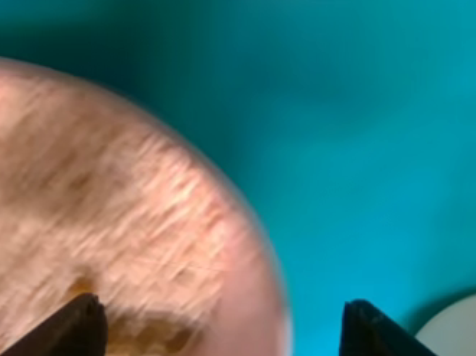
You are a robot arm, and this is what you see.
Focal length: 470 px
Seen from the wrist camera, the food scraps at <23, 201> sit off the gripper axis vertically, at 1.3 cm up.
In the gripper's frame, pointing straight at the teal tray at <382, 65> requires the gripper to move up.
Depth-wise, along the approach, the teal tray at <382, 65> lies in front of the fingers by 5.4 cm.
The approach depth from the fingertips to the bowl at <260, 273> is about 2.9 cm.
